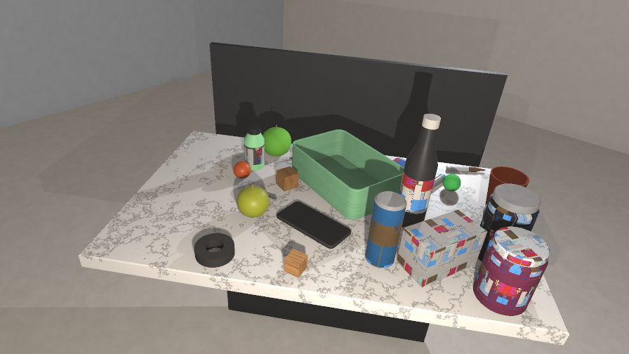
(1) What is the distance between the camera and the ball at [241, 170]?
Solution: 0.933 meters
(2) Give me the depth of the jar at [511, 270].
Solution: 0.619 meters
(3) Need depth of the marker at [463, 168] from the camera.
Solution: 1.040 meters
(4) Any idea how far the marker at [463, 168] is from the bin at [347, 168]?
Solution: 0.289 meters
